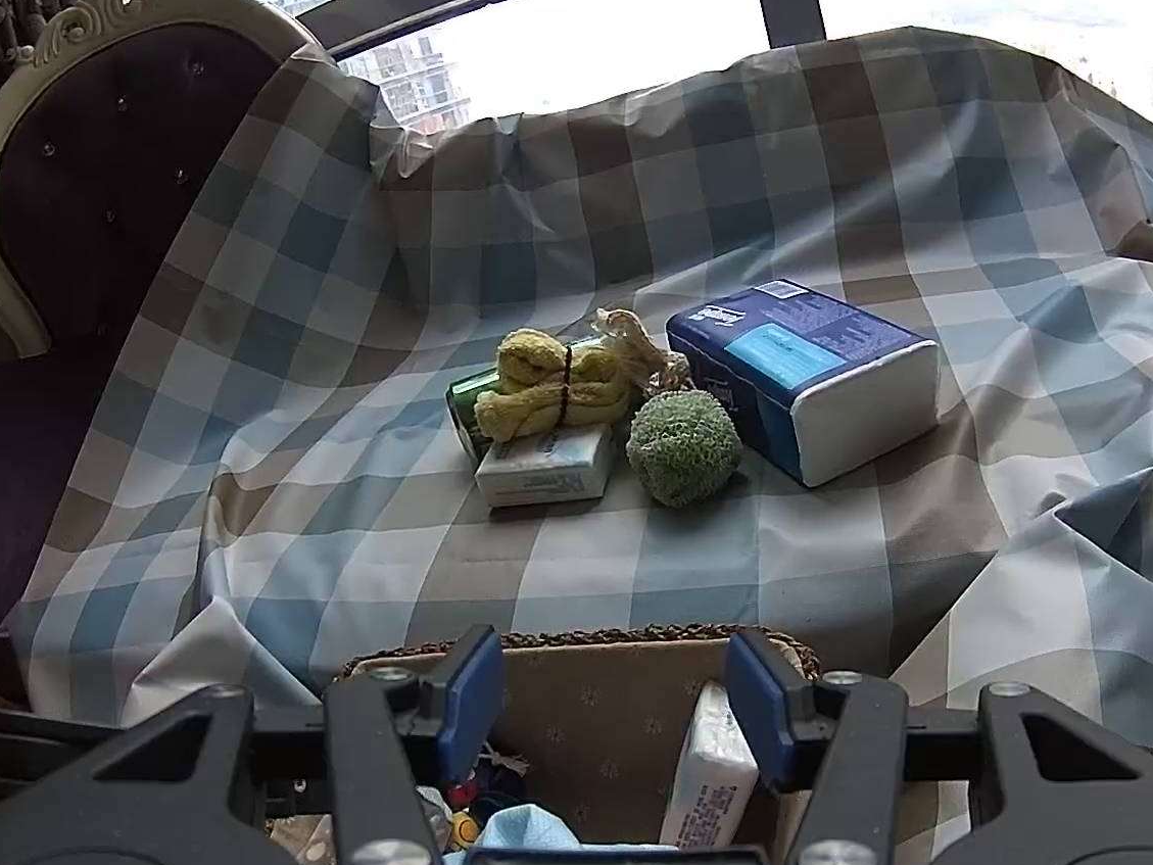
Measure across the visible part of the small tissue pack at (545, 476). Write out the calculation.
True size ≈ 4.2 cm
Edge pixels: (542, 434), (548, 503)
Apparent size = √((548 − 542)² + (503 − 434)²) = 69 px
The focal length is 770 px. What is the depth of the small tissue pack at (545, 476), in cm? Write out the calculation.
Depth = focal length × true size / apparent size = 770 × 4.2 / 69 = 46.9 cm
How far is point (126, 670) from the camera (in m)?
0.438
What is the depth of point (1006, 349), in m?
0.440
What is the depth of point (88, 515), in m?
0.596
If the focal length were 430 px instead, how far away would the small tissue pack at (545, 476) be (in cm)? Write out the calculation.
Depth = focal length × true size / apparent size = 430 × 4.2 / 69 = 26.2 cm
